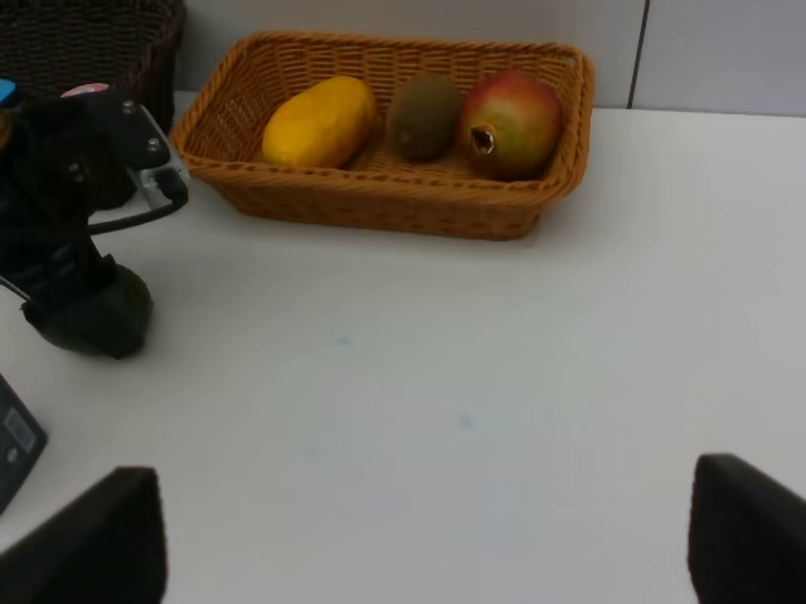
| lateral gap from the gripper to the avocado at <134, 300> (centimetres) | 17.5 left |
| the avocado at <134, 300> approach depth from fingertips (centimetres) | 35.9 |
